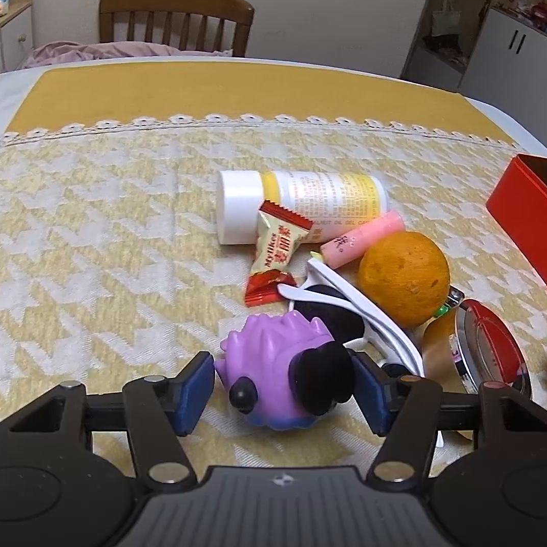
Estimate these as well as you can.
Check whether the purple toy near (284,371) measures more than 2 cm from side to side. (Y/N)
Y.

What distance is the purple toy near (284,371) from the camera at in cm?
13.2

